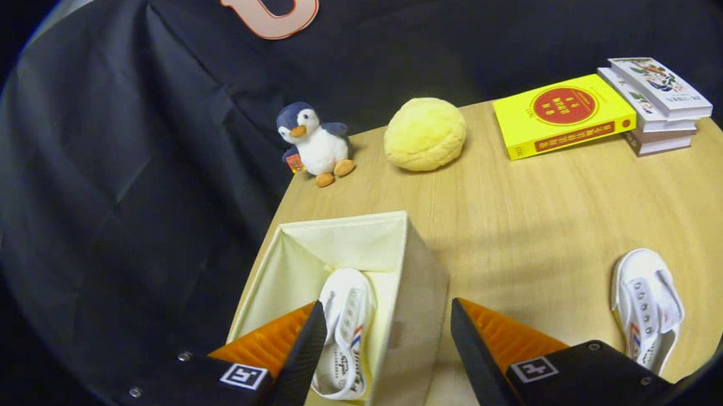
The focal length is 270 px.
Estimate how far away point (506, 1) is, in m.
0.413
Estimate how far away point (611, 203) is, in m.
0.296
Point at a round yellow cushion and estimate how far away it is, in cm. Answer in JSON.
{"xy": [424, 132], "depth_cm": 44.5}
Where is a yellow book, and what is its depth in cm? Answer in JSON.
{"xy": [562, 114], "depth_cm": 38.4}
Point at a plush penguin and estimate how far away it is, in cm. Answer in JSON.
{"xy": [316, 143], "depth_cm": 56.9}
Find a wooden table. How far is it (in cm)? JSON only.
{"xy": [551, 216], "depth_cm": 33.9}
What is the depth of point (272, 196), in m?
0.986
